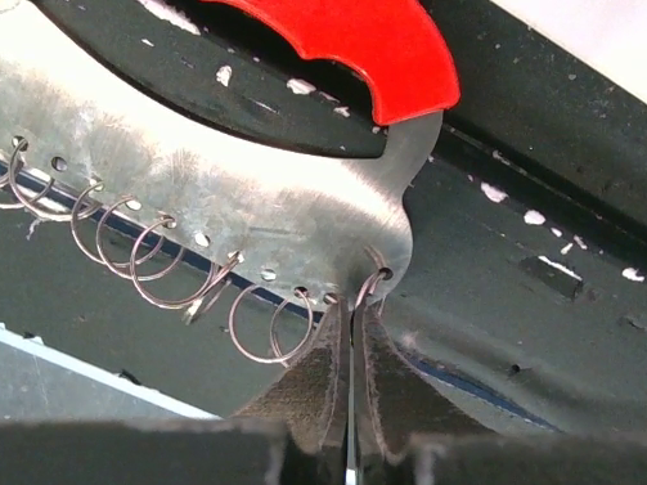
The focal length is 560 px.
What's nearer the camera in this picture, the surface at column 261, row 405 or the surface at column 459, row 232?
Answer:
The surface at column 261, row 405.
How far back from the lens is the surface at column 209, row 221? No need to be exact.
Answer:
15cm.
Please give distance of the surface at column 346, row 89 from the surface at column 147, row 80. No need to be exact.
Answer:
5cm.
What is the direct line distance between the surface at column 459, row 232 and the surface at column 455, row 43? No need to be exact.
Answer:
5cm.
Estimate the depth separation of the surface at column 455, row 43 relative to the surface at column 335, row 369. No need to be exact.
Answer:
3cm.
What depth does the camera see the surface at column 147, row 80 at? No need to be exact.
Answer:
13cm.
